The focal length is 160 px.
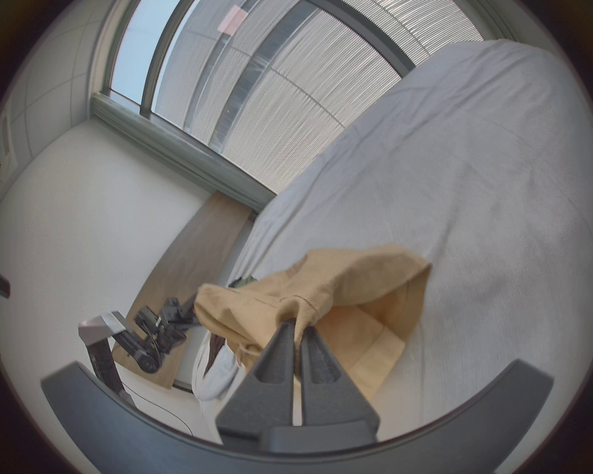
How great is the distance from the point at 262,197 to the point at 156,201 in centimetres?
91.0

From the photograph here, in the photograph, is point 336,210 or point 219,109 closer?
point 336,210

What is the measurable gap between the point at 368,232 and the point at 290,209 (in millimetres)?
515

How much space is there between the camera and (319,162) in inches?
31.98

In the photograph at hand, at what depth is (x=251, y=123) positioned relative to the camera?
104.0cm

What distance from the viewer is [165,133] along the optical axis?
0.955m

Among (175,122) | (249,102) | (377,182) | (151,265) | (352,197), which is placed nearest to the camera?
(377,182)

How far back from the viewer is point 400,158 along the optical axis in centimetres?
28.9

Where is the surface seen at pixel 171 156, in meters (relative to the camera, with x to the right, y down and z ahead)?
(-1.095, -0.712, 1.089)

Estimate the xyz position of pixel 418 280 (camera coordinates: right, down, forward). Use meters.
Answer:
(0.135, 0.048, 0.147)

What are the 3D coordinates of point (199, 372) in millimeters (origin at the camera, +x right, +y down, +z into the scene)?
(-467, 659, 554)

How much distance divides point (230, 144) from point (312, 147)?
689mm

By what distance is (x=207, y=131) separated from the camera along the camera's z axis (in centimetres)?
111.7

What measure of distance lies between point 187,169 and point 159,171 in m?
0.293

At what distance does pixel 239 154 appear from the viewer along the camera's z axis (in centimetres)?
124.1

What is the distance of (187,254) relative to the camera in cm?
96.9

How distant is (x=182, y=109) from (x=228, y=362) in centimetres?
177.9

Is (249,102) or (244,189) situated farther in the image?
(244,189)

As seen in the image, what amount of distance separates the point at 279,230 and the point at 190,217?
3.028 feet

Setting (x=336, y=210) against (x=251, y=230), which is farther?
(x=251, y=230)

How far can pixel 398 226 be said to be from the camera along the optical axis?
0.220 metres

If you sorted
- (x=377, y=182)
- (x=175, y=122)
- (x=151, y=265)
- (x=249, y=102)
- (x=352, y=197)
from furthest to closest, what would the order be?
(x=175, y=122), (x=249, y=102), (x=151, y=265), (x=352, y=197), (x=377, y=182)

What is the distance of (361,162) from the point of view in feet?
1.398
